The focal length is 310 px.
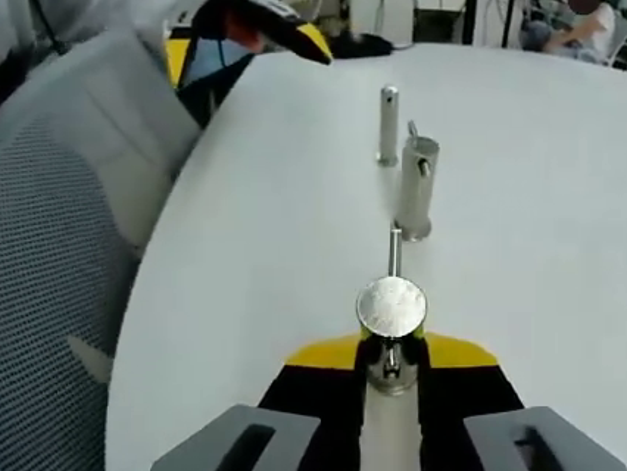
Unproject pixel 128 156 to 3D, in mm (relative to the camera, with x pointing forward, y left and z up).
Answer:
(246, 175, 64)

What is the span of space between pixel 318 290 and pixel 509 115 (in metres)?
0.29

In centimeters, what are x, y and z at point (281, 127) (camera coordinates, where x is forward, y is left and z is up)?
(30.6, 3.5, 10.9)

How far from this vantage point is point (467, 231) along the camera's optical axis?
0.19 m

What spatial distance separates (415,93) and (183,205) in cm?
28.4

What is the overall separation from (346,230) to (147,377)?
16.0 centimetres

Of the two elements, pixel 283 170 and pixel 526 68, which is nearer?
pixel 283 170

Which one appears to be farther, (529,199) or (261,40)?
(261,40)

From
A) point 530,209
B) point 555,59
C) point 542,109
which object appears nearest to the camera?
point 530,209

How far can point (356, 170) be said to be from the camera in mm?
244

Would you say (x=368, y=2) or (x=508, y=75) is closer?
(x=508, y=75)

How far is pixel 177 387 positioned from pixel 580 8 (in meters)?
2.40

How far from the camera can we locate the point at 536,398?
11.1cm

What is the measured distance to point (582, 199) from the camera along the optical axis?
185 millimetres

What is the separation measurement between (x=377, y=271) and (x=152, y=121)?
0.26m

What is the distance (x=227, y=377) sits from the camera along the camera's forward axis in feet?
0.49

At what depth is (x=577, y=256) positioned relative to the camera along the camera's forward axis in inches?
6.08

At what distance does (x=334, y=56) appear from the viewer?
43.4 cm

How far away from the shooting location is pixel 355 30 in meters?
1.67

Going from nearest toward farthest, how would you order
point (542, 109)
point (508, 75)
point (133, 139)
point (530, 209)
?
point (530, 209) → point (133, 139) → point (542, 109) → point (508, 75)

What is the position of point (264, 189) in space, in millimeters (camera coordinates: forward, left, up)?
(244, 40, 36)

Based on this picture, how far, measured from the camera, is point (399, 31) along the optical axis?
154.5 cm

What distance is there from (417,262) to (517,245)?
0.07 m
